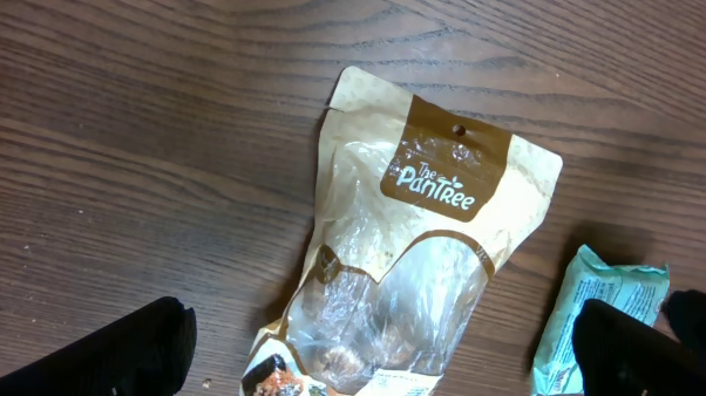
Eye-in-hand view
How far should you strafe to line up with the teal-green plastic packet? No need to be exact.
right by 7 inches

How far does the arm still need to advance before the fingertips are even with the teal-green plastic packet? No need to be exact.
5 inches

